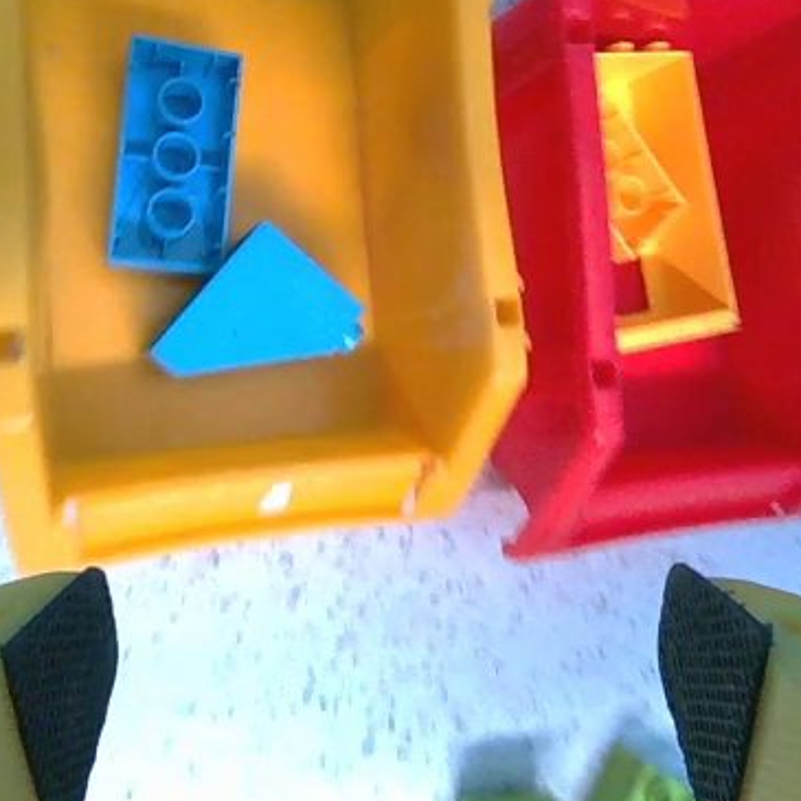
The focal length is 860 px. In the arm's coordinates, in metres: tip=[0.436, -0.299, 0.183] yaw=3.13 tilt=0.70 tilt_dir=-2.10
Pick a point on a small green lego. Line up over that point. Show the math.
Small green lego: pixel (637, 799)
Where the gripper would land: (195, 501)
Error right in the image ≈ 0.149 m
Error up in the image ≈ -0.103 m
Image right, in the arm's axes = (cos(yaw), sin(yaw)) = (cos(3.13), sin(3.13)) = (-1.000, 0.012)
Image up, in the arm's axes = (-sin(yaw), cos(yaw)) = (-0.012, -1.000)
Move = error right × image right + error up × image up = 0.149 × (-1.000, 0.012) + (-0.103) × (-0.012, -1.000) = (-0.148, 0.105) m
New position = tip + move = (0.436, -0.299) + (-0.148, 0.105) = (0.288, -0.194) m
Distance to move = √((-0.148)² + 0.105²) = 0.181 m
Lined up before moving (within 0.02 m)? 0.181 ≥ 0.02, so no
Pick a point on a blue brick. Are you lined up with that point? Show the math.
Blue brick: pixel (170, 224)
Where the gripper would land: (195, 501)
Error right in the image ≈ -0.006 m
Error up in the image ≈ 0.073 m
Image right, in the arm's axes = (cos(yaw), sin(yaw)) = (cos(3.13), sin(3.13)) = (-1.000, 0.012)
Image up, in the arm's axes = (-sin(yaw), cos(yaw)) = (-0.012, -1.000)
Move = error right × image right + error up × image up = -0.006 × (-1.000, 0.012) + 0.073 × (-0.012, -1.000) = (0.005, -0.073) m
New position = tip + move = (0.436, -0.299) + (0.005, -0.073) = (0.441, -0.372) m
Distance to move = √(0.005² + (-0.073)²) = 0.073 m
Lined up (within 0.02 m)? 0.073 ≥ 0.02, so no
